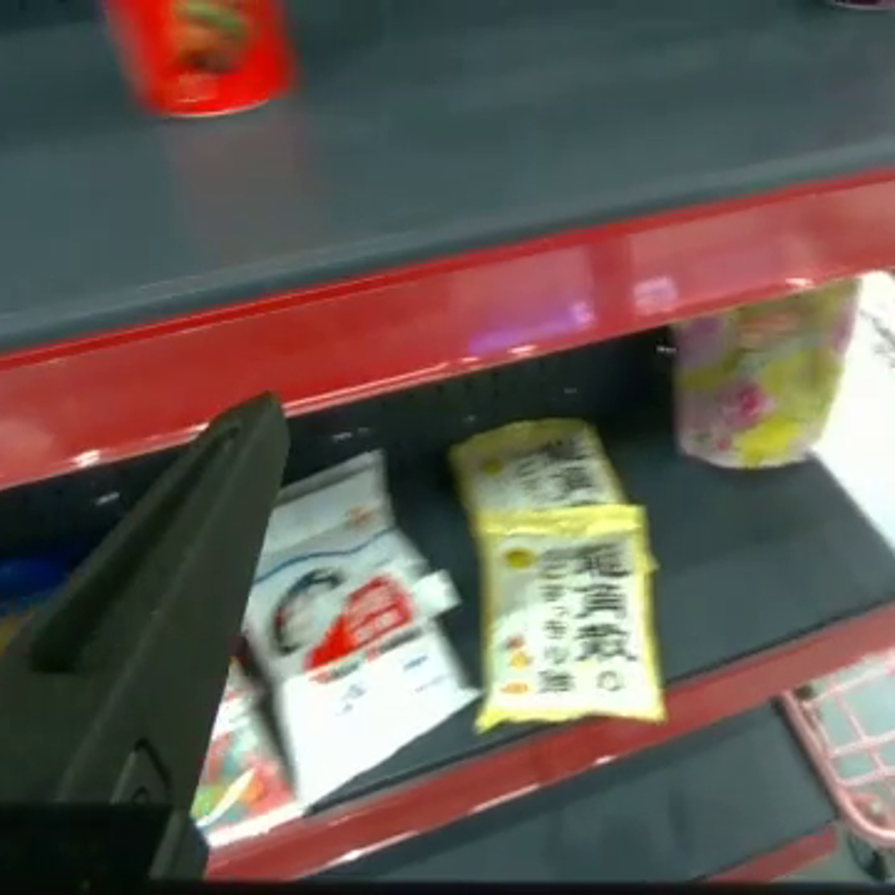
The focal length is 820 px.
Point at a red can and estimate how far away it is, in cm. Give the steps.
Location: (207, 58)
Endpoints: (123, 58), (289, 58)
Apparent size = 289 − 123 = 166 px
Physical size ≈ 7.3 cm
Depth = focal length × physical size / apparent size = 820 × 7.3 / 166 = 36.1 cm
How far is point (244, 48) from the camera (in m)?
0.35
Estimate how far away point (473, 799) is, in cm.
59.2
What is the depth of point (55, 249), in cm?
28.7
